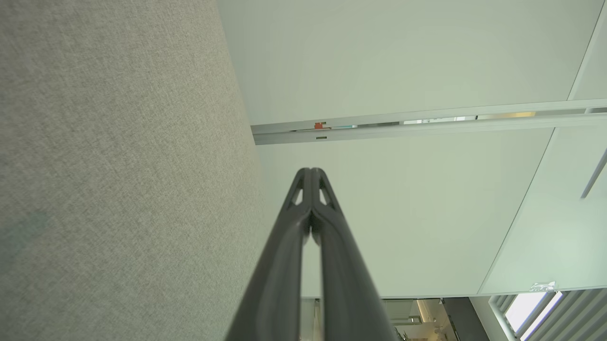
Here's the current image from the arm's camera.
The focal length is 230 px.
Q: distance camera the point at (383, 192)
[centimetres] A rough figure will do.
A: Roughly 88 cm
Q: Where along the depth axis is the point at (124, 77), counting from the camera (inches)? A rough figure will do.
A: Roughly 6 in
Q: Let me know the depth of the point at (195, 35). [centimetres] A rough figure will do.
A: Roughly 26 cm
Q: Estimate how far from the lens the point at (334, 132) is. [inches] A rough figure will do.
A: Roughly 30 in
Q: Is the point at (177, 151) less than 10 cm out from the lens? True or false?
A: False
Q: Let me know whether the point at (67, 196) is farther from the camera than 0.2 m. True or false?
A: False
